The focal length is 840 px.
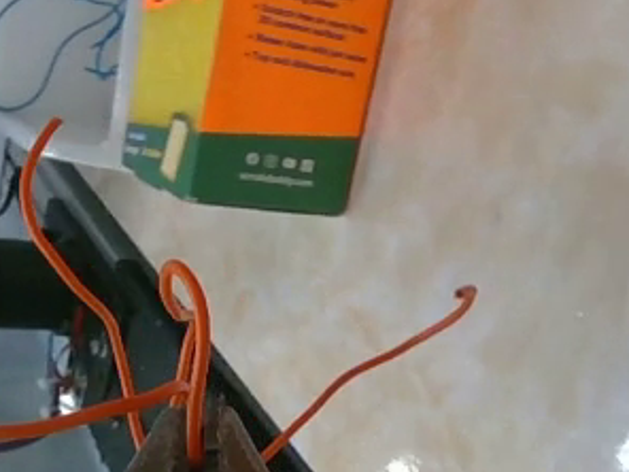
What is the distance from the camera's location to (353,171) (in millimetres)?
317

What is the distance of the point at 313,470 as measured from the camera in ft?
1.073

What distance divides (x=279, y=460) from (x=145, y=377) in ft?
0.480

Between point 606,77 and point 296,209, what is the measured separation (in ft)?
0.387

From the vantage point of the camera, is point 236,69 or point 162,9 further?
point 162,9

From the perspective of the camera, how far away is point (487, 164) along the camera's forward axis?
26.1 centimetres

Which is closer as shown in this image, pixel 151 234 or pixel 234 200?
pixel 234 200

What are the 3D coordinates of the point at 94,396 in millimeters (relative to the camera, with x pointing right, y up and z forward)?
(-143, -104, 522)

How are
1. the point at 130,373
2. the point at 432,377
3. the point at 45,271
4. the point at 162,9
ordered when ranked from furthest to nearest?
1. the point at 45,271
2. the point at 130,373
3. the point at 162,9
4. the point at 432,377

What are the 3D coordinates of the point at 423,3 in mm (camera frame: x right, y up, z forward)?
(36, 78, 293)

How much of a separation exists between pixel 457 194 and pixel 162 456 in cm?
17.9

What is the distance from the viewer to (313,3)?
28.8cm

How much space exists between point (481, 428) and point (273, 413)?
0.408ft

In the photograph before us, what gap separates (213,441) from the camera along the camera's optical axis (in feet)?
0.391

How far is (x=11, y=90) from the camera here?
0.535m

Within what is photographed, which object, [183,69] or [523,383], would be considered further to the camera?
[183,69]

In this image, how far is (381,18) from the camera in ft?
1.001

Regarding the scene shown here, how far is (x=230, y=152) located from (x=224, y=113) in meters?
0.013

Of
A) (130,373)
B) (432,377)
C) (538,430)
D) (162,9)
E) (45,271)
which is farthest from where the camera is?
(45,271)

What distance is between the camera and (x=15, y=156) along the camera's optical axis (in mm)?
796

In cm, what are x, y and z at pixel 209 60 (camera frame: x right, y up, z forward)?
(-3.5, 5.7, 27.7)

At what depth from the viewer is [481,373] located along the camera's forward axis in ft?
0.838

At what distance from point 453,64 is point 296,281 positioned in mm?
114
